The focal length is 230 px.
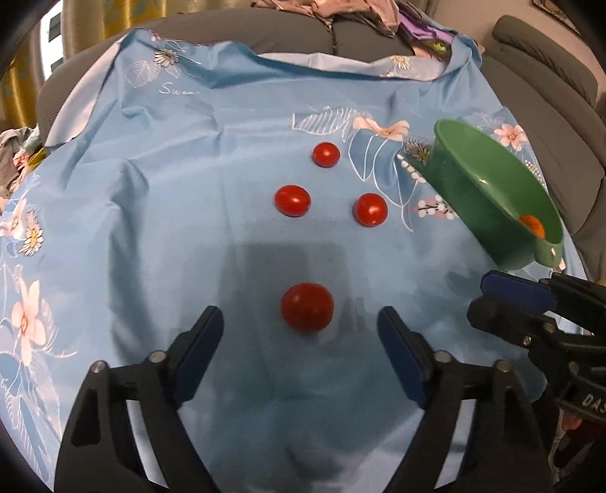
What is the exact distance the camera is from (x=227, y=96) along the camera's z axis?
13.07 inches

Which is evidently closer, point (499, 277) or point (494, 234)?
point (499, 277)

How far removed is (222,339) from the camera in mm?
132

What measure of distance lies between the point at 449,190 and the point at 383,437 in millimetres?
204

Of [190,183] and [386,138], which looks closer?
[190,183]

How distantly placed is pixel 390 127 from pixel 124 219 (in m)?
0.341

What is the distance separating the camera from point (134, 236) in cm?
15.7

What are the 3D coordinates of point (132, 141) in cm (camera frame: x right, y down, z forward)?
(-23.4, -14.5, 22.9)

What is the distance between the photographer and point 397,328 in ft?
0.289

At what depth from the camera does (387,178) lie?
8.94 inches

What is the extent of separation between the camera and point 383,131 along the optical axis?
11.14 inches

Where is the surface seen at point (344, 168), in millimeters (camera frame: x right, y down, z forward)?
(45, -87, 243)

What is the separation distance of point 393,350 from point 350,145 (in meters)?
0.231

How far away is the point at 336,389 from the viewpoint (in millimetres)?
118

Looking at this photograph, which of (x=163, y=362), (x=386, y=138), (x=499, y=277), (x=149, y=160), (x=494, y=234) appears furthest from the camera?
(x=386, y=138)

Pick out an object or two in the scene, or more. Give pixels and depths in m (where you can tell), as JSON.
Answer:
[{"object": "bowl", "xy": [492, 197], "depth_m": 0.134}, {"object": "blue flowered cloth", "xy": [170, 227], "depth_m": 0.173}, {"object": "grey sofa", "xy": [548, 94]}]

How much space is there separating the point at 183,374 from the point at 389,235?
0.185 meters

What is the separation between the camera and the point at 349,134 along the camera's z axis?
0.837 ft
